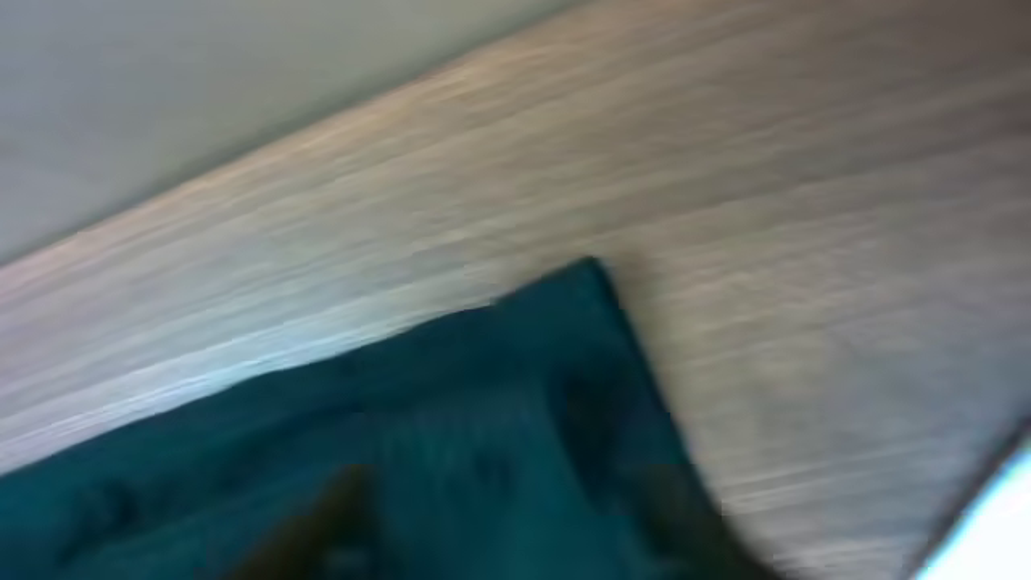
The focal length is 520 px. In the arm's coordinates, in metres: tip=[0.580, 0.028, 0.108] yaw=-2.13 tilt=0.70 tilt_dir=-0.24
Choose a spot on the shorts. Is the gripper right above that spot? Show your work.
Shorts: at (403, 468)
Going straight down, the gripper lands at: (584, 443)
Offset right in the image ≈ -0.075 m
Offset up in the image ≈ -0.012 m
Image right, in the arm's axes = (cos(yaw), sin(yaw)) = (cos(-2.13), sin(-2.13)) = (-0.531, -0.848)
Image up, in the arm's axes = (-sin(yaw), cos(yaw)) = (0.848, -0.531)
Move = offset right × image right + offset up × image up = -0.075 × (-0.531, -0.848) + (-0.012) × (0.848, -0.531) = (0.030, 0.070) m
New position = tip + move = (0.580, 0.028) + (0.030, 0.070) = (0.610, 0.098) m
Length of the move = √(0.030² + 0.070²) = 0.076 m
Lined up (within 0.02 m)? 0.076 ≥ 0.02, so no
